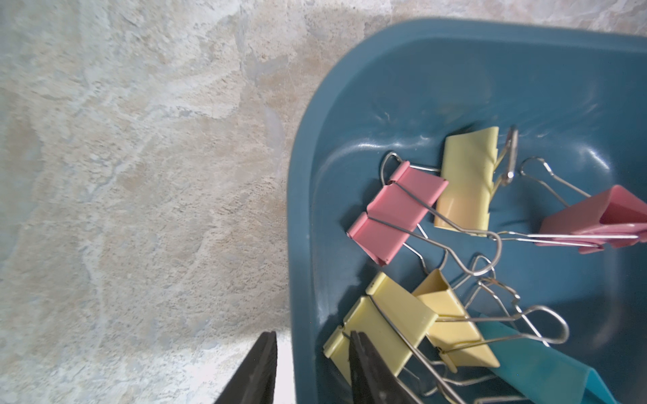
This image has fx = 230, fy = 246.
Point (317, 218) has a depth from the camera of 12 cm.
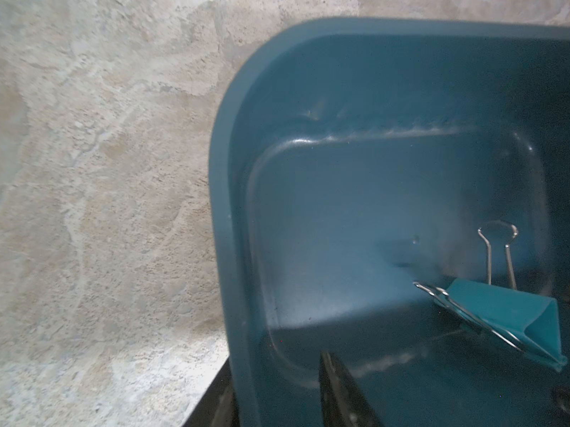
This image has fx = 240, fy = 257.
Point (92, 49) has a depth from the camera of 12 cm.
